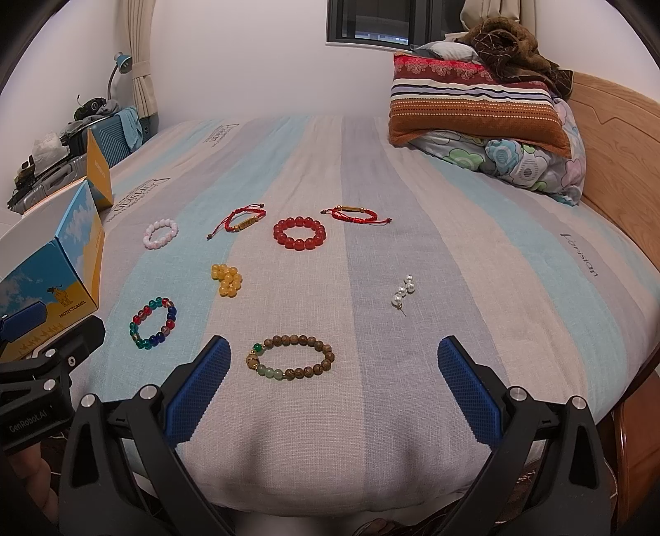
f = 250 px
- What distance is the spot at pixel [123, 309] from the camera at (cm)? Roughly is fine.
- Roughly 22 centimeters.
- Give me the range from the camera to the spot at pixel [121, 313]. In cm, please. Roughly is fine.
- Depth: 22 centimeters.
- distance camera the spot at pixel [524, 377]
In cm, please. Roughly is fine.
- It's roughly 19 centimeters from the lens.
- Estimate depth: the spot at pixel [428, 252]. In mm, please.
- Looks like 331 millimeters.
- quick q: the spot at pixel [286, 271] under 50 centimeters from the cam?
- yep
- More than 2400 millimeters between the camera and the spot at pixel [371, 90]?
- nope
